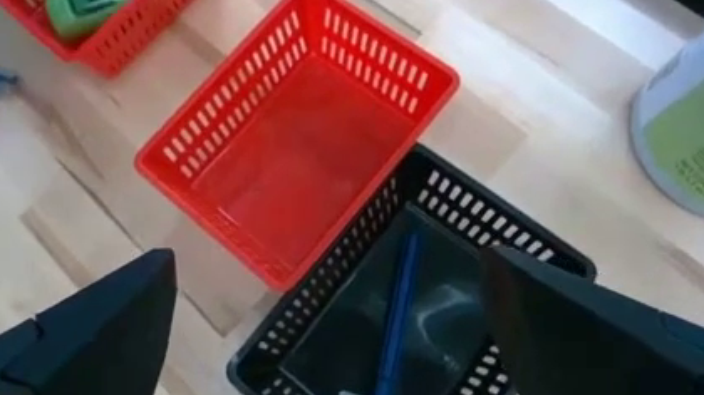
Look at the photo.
**how far apart point (498, 4) and point (587, 104)
Give it in cm. Round it. Digits only.**
9

**Point (109, 208) or point (654, 362), farther from camera?**
point (109, 208)

**Measure the straight-line distance from point (404, 69) to point (109, 191). Give it in cm. Round it. Digits only.**
20

**Find the distance between point (404, 69) and the camera. Give it in cm. Round it. Digits only.**
32

**Now determine: point (285, 352) or point (498, 4), which is farther from the camera?**
point (498, 4)

**Depth reading at point (109, 191)? Give it in cm. Round it. Digits only.**
34

**is point (587, 104) closer than 60 centimetres to the camera
Reply YES or NO.**
YES.

